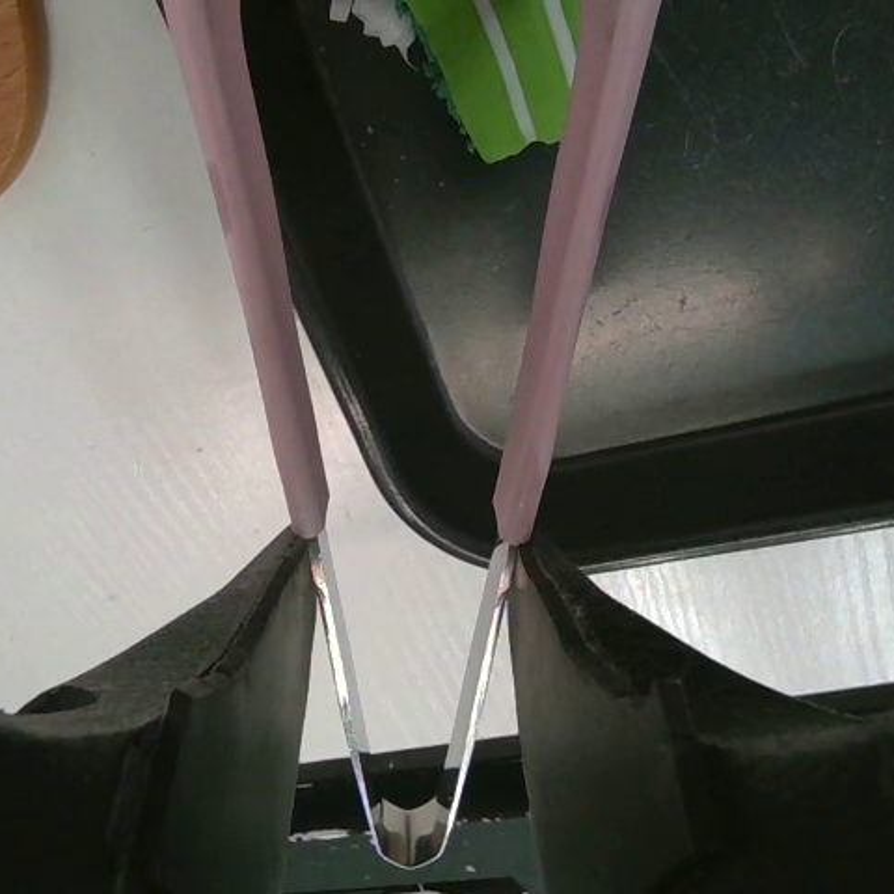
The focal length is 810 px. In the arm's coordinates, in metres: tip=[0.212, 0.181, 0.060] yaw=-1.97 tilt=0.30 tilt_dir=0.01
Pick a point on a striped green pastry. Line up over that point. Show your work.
Striped green pastry: at (501, 75)
Spot straight below the gripper: (439, 405)
Error right in the picture ≈ 0.010 m
Error up in the picture ≈ 0.072 m
Picture right, in the arm's axes = (cos(yaw), sin(yaw)) = (cos(-1.97), sin(-1.97)) = (-0.389, -0.921)
Picture up, in the arm's axes = (-sin(yaw), cos(yaw)) = (0.921, -0.389)
Move = error right × picture right + error up × picture up = 0.010 × (-0.389, -0.921) + 0.072 × (0.921, -0.389) = (0.062, -0.037) m
New position = tip + move = (0.212, 0.181) + (0.062, -0.037) = (0.274, 0.144) m
Distance to move = √(0.062² + (-0.037)²) = 0.072 m
Already lined up (within 0.02 m)? 0.072 ≥ 0.02, so no
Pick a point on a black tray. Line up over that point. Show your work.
Black tray: at (837, 280)
Spot straight below the gripper: (439, 405)
Error right in the picture ≈ 0.081 m
Error up in the picture ≈ 0.034 m
Picture right, in the arm's axes = (cos(yaw), sin(yaw)) = (cos(-1.97), sin(-1.97)) = (-0.389, -0.921)
Picture up, in the arm's axes = (-sin(yaw), cos(yaw)) = (0.921, -0.389)
Move = error right × picture right + error up × picture up = 0.081 × (-0.389, -0.921) + 0.034 × (0.921, -0.389) = (0.000, -0.088) m
New position = tip + move = (0.212, 0.181) + (0.000, -0.088) = (0.212, 0.093) m
Distance to move = √(0.000² + (-0.088)²) = 0.088 m
Already lined up (within 0.02 m)? 0.088 ≥ 0.02, so no
